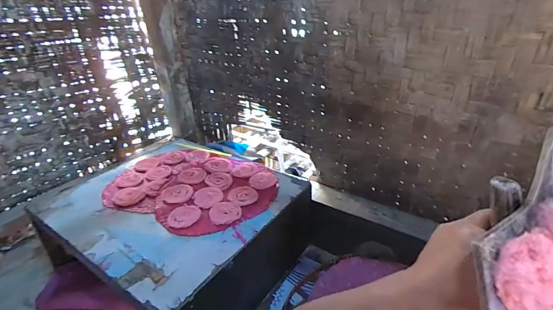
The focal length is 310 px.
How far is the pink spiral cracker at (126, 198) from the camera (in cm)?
86.2
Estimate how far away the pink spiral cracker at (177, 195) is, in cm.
85.8
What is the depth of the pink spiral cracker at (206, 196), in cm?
85.1
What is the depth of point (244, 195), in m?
0.847
